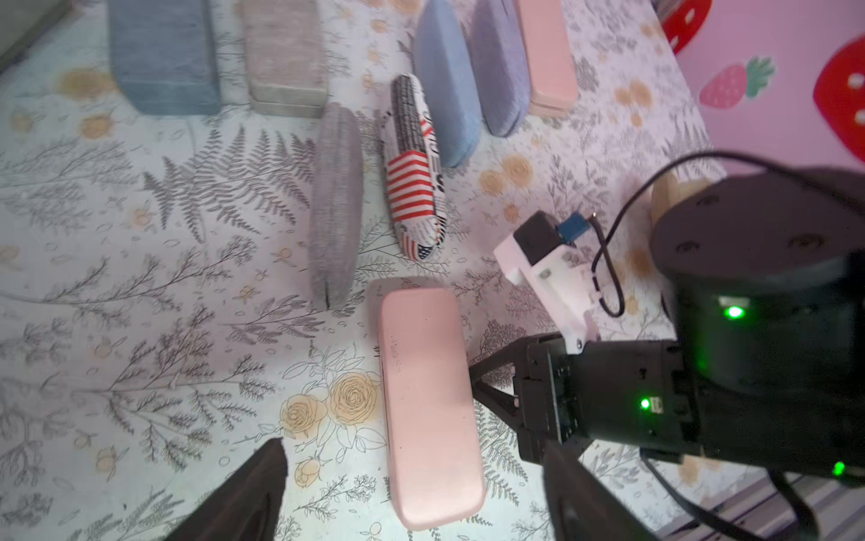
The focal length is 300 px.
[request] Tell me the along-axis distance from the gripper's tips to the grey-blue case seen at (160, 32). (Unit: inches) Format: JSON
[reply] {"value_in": 9.3}
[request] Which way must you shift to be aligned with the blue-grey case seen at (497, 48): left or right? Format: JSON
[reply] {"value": "right"}
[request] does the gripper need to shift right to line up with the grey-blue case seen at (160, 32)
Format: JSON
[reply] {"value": false}
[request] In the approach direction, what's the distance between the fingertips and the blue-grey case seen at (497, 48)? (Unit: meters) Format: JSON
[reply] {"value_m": 0.313}
